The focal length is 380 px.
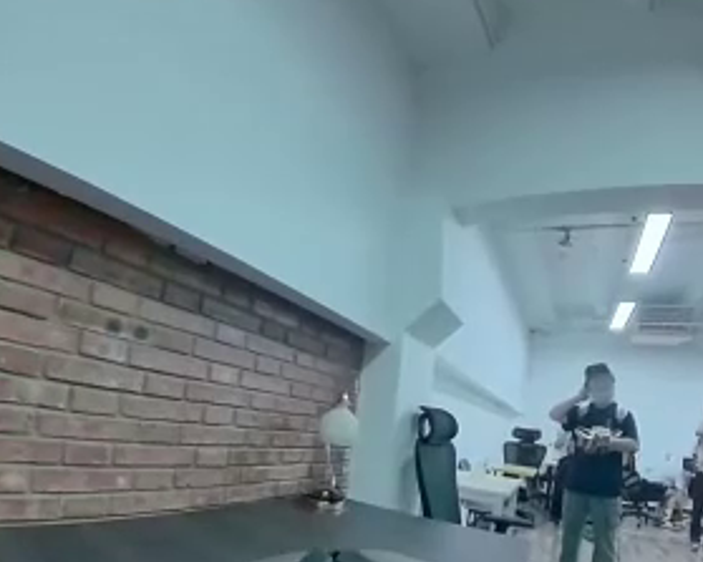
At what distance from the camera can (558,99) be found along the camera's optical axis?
1.767m

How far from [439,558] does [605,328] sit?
539.4cm

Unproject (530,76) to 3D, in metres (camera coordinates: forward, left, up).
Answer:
(1.888, -0.929, 1.102)

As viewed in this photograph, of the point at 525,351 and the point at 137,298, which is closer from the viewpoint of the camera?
the point at 137,298

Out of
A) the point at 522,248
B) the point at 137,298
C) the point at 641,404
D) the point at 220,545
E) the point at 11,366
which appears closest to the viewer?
the point at 11,366

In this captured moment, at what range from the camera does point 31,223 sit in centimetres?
62.7

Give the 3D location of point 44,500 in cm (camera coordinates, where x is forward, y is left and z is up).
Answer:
(54.0, 62.1, -40.9)

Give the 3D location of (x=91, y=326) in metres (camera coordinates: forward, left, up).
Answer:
(0.713, 0.554, -0.076)

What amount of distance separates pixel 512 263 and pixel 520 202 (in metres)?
2.649

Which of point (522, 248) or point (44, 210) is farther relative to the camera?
point (522, 248)

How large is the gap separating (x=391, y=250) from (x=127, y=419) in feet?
4.168

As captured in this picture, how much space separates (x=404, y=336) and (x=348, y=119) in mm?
915

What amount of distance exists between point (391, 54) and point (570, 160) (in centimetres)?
104.5

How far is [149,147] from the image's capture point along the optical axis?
74.4cm

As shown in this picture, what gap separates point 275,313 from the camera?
1223 millimetres

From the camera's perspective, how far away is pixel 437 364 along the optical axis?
247.1 centimetres

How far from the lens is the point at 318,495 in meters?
1.118

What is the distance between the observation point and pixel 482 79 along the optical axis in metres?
2.022

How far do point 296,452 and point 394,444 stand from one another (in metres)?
0.456

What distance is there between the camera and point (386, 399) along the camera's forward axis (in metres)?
1.553

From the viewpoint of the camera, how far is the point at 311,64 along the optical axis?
4.264 feet

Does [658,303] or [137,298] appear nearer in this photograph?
[137,298]

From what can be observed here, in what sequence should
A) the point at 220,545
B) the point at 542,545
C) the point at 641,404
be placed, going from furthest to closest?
1. the point at 641,404
2. the point at 542,545
3. the point at 220,545
